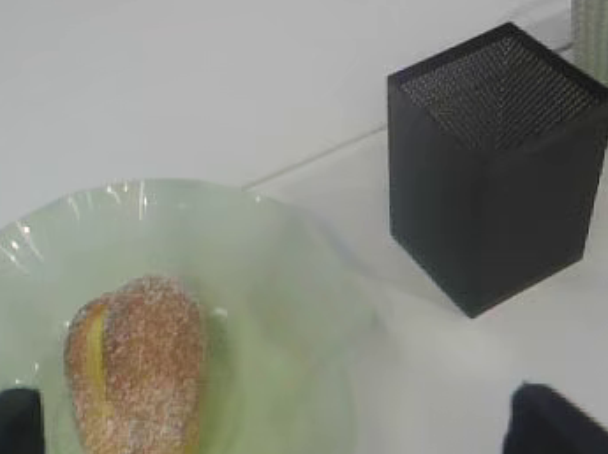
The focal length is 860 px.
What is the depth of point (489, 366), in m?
0.41
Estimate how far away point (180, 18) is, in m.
0.65
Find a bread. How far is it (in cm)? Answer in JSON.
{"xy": [136, 340], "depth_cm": 36.7}
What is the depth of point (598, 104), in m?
0.37
